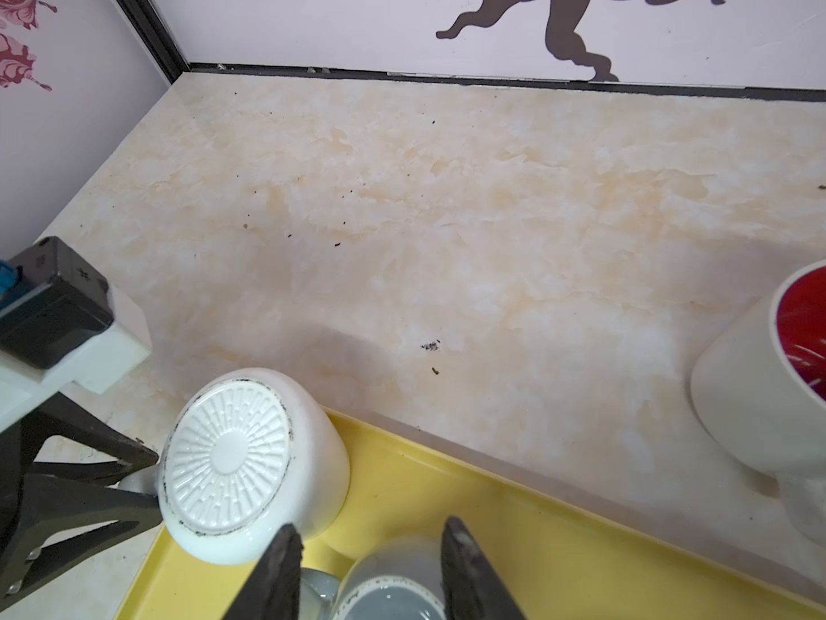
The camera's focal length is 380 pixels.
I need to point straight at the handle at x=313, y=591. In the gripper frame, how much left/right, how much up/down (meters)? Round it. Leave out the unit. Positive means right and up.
(-0.03, -0.10)
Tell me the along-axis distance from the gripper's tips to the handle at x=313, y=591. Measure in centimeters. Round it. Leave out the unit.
5
